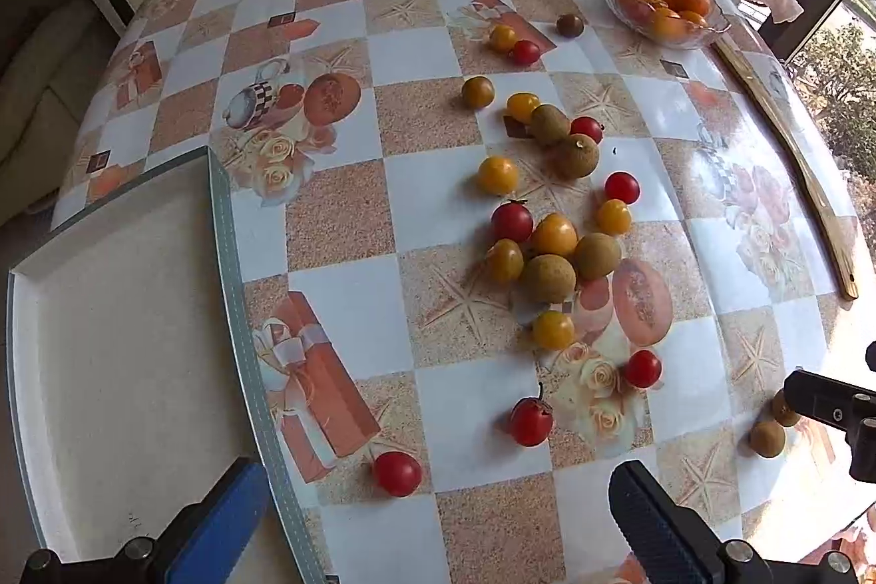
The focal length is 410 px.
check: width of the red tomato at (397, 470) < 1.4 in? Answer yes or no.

Yes.

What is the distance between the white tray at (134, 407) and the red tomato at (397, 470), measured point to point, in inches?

6.8 in

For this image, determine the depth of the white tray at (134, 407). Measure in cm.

About 20.5 cm from the camera.

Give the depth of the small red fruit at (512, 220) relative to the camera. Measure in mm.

It's about 209 mm away.

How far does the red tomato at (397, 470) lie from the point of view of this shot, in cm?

Estimated at 19.2 cm.

